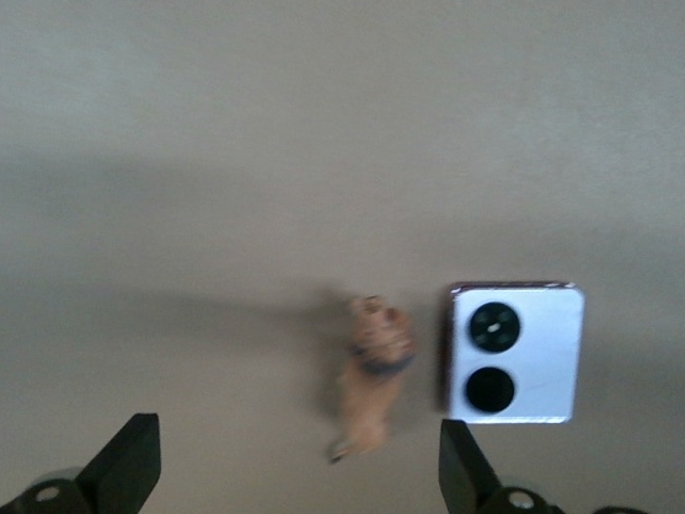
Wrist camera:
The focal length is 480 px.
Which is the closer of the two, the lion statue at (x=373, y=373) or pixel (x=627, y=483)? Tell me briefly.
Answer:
Should be the lion statue at (x=373, y=373).
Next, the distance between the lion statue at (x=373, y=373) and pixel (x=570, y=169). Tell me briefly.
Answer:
Close to 6 inches.
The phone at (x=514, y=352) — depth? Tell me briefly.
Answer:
It's roughly 11 inches from the lens.
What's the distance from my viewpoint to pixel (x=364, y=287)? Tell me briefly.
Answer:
Pixel (x=364, y=287) sits about 11 inches away.
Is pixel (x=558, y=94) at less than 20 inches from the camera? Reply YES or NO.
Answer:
YES.
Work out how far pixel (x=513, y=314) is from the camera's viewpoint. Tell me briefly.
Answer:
11 inches, roughly.
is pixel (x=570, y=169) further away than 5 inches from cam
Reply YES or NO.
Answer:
YES.
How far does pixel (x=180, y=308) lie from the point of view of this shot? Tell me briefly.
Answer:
11 inches.
